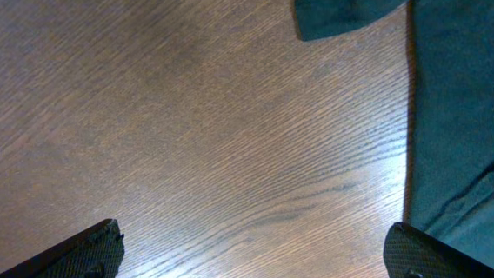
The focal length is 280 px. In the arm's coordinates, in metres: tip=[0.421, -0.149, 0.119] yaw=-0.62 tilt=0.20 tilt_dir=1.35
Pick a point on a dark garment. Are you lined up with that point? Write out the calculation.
Dark garment: at (473, 11)
Going straight down, the gripper lands at: (267, 138)
Offset right in the image ~ 0.132 m
Offset up in the image ~ 0.089 m
Image right, in the arm's axes = (cos(yaw), sin(yaw)) = (cos(-0.62), sin(-0.62)) = (0.814, -0.581)
Image up, in the arm's axes = (-sin(yaw), cos(yaw)) = (0.581, 0.814)
Move = offset right * image right + offset up * image up = 0.132 * (0.814, -0.581) + 0.089 * (0.581, 0.814) = (0.159, -0.004) m
New position = tip + move = (0.421, -0.149) + (0.159, -0.004) = (0.580, -0.153) m
Distance to move = sqrt(0.159**2 + (-0.004)**2) = 0.159 m
Lined up (within 0.02 m)? 0.159 >= 0.02, so no
